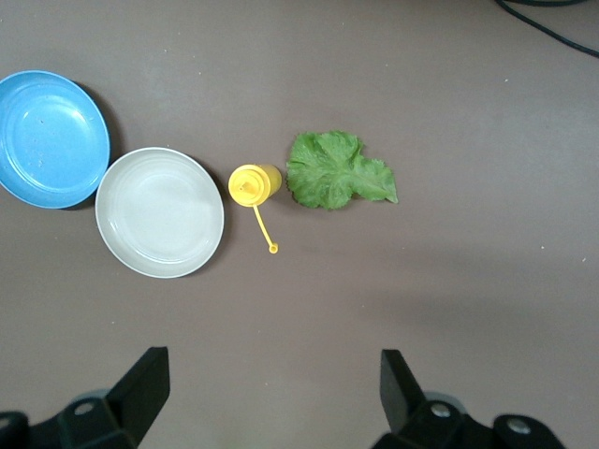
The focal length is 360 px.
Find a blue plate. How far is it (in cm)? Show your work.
Position in the image: (46, 138)
Endpoints: (55, 74), (55, 209)
Apparent size = 209 - 74 = 135 px
Actual size ≈ 19.7 cm
Depth = focal length × actual size / apparent size = 360 × 19.7 / 135 = 52.5 cm
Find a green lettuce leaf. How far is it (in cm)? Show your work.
Position in the image: (336, 169)
Endpoints: (286, 172), (388, 167)
Apparent size = √((388 - 286)² + (172 - 167)²) = 102 px
Actual size ≈ 14.7 cm
Depth = focal length × actual size / apparent size = 360 × 14.7 / 102 = 51.9 cm
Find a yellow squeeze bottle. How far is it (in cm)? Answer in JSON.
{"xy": [253, 185], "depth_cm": 39.0}
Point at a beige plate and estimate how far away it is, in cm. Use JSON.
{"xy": [161, 212], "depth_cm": 55.5}
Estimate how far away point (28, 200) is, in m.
0.555
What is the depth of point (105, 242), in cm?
55.1
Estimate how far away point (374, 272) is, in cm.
55.6
